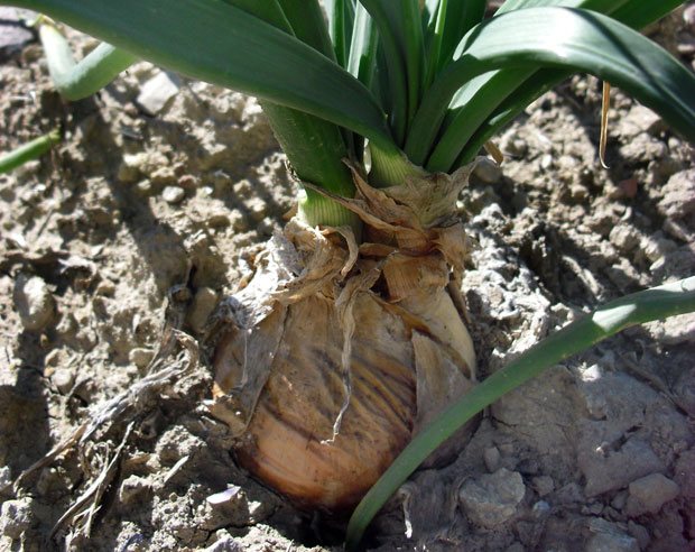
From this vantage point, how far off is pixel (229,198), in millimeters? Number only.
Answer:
435
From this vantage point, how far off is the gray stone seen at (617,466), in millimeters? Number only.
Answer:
357
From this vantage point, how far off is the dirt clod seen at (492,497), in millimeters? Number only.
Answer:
352
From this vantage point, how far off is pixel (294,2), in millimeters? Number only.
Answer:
314
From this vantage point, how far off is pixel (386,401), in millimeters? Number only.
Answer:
355
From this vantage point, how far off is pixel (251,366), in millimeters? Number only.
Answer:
362
